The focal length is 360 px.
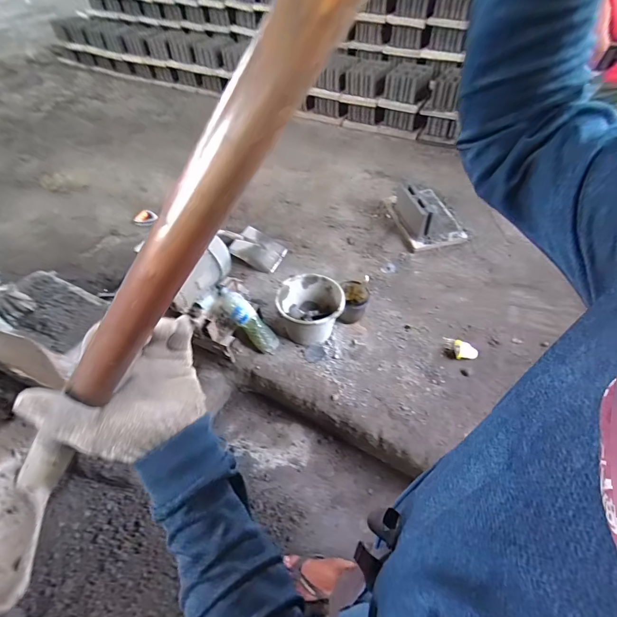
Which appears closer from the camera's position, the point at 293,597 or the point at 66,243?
the point at 293,597

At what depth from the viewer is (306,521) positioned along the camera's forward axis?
118.0 centimetres

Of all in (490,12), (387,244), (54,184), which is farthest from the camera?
(54,184)

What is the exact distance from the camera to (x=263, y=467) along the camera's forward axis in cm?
129.4

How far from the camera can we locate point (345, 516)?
1184 millimetres

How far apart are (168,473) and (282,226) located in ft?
5.68

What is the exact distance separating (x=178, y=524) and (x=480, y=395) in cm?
118.1

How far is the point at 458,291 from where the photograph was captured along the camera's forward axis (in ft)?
5.23

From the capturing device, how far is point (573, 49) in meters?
0.26

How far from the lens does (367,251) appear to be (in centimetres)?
178.1

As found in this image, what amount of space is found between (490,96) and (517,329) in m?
1.36

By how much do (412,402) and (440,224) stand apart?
37.88 inches

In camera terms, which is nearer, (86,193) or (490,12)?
(490,12)

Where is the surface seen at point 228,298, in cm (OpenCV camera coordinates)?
(-29.7, -3.8, 131.5)

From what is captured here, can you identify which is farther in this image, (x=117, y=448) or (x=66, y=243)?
(x=66, y=243)

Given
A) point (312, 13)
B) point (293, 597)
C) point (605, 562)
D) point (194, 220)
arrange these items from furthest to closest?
point (293, 597) > point (194, 220) > point (312, 13) > point (605, 562)

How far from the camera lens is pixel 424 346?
55.19 inches

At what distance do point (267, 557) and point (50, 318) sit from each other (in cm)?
112.1

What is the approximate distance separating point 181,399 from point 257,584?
0.575 feet

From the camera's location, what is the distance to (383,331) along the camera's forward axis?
145.8cm

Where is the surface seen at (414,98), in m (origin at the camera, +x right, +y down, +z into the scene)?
(0.667, -1.329, 2.249)

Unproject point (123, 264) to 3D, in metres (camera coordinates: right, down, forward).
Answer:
(-0.932, -0.221, 1.791)

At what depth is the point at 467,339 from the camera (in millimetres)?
1416
